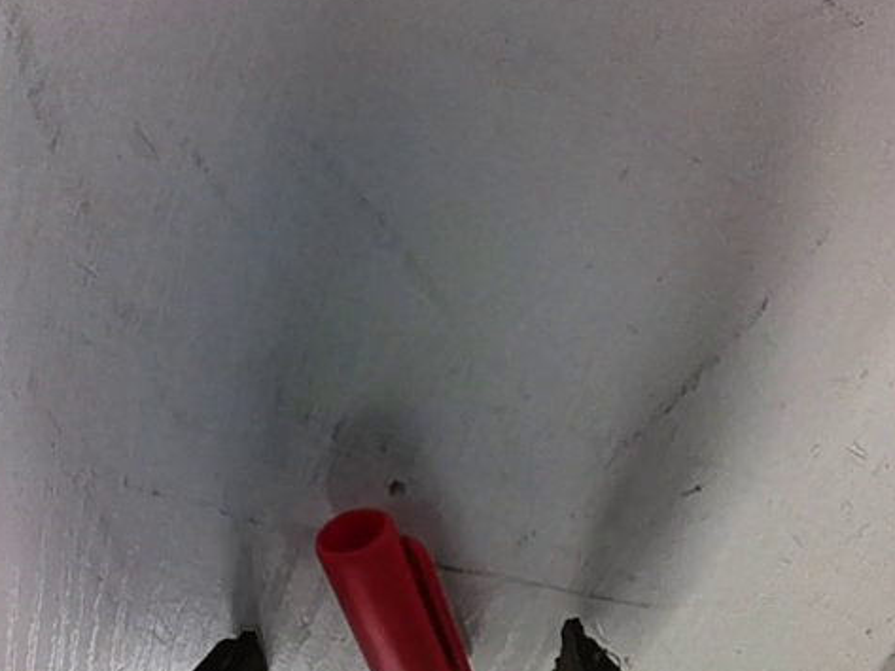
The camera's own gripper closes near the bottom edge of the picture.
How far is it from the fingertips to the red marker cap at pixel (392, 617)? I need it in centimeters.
Approximately 1.7 cm.
